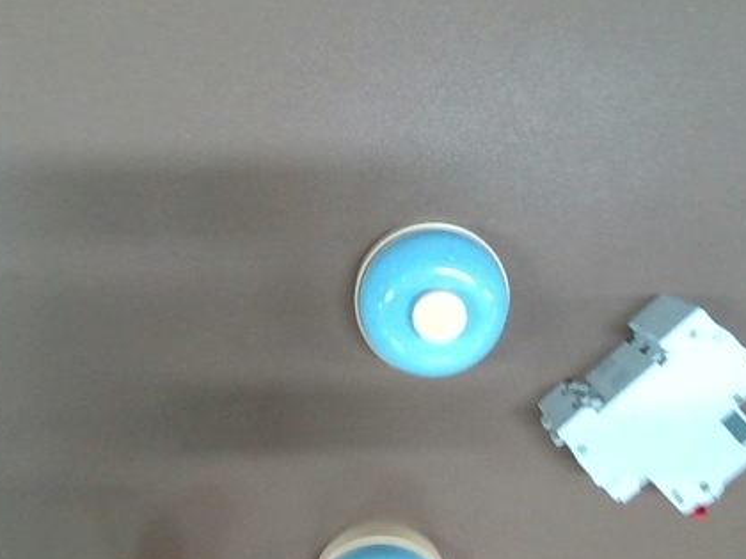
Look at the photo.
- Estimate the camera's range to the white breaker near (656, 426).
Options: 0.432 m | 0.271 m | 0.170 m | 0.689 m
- 0.271 m
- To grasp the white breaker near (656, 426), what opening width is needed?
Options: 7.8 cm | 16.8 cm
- 7.8 cm
